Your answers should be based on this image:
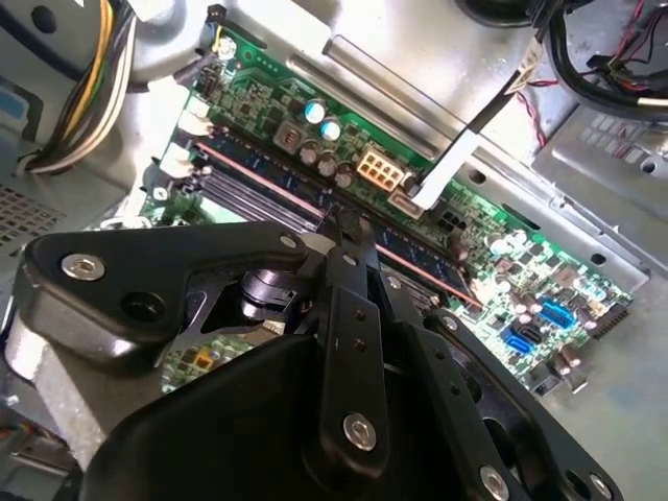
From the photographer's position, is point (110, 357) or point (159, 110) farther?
point (159, 110)

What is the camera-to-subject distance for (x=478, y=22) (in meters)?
0.17

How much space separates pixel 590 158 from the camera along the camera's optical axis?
0.532 ft

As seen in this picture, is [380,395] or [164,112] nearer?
[380,395]

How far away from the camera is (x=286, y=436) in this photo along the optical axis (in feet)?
0.21

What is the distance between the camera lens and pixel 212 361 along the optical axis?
9.44 inches

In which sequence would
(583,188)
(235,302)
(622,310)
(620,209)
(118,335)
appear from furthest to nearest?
(622,310) > (583,188) > (620,209) > (235,302) > (118,335)

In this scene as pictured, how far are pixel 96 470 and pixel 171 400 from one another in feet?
0.04

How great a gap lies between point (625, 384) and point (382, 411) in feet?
0.65

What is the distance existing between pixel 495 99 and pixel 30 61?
19.7 cm

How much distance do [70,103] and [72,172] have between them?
0.111ft

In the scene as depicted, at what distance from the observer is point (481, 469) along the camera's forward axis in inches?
2.57

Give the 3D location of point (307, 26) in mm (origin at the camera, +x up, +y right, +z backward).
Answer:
(90, -10, -166)

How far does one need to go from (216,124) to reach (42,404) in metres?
0.13

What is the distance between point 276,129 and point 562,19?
4.48 inches

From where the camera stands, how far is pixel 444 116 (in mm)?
191

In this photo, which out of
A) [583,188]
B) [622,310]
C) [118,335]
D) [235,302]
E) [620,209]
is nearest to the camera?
[118,335]

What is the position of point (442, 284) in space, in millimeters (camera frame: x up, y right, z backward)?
(-15, 47, -179)

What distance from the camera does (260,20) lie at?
0.17m

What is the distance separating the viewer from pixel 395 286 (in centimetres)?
12.7

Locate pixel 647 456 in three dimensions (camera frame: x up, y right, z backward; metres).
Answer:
(-0.092, 0.140, -0.182)

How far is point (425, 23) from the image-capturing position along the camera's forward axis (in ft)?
0.57
